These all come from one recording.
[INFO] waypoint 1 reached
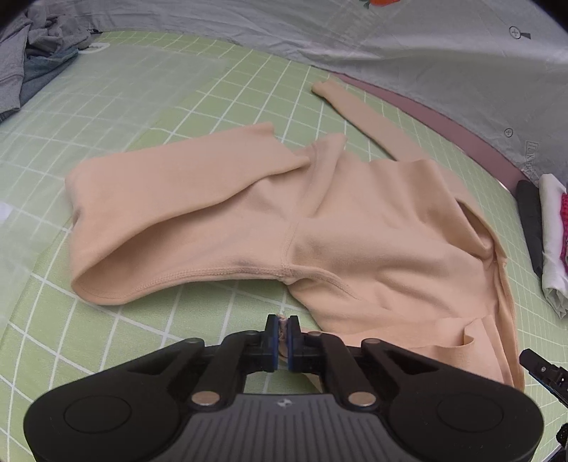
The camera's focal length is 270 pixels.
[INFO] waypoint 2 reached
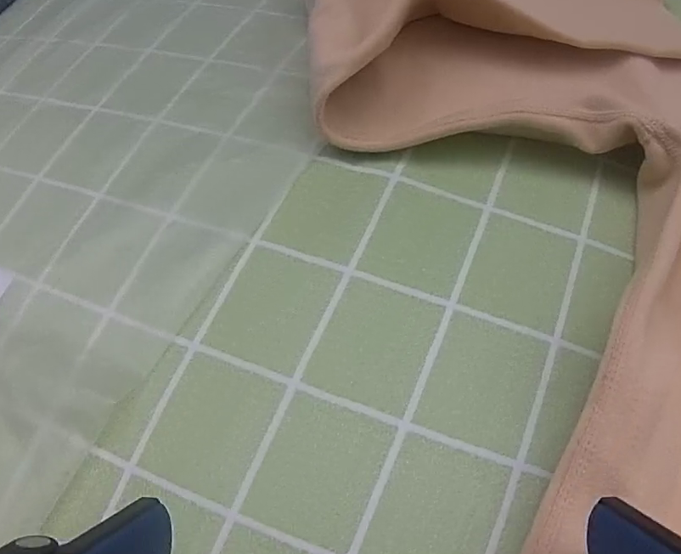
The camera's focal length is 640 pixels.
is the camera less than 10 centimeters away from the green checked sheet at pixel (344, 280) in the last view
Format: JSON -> {"value": false}
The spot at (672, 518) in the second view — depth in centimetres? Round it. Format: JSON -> {"value_cm": 17}
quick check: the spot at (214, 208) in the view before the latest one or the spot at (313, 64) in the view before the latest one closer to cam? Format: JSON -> {"value": "spot at (214, 208) in the view before the latest one"}
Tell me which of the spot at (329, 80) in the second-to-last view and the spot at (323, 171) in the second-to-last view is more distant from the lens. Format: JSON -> {"value": "spot at (329, 80) in the second-to-last view"}
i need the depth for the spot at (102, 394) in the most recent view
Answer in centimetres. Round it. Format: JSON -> {"value_cm": 20}
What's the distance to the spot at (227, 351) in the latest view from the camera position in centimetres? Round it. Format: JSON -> {"value_cm": 21}
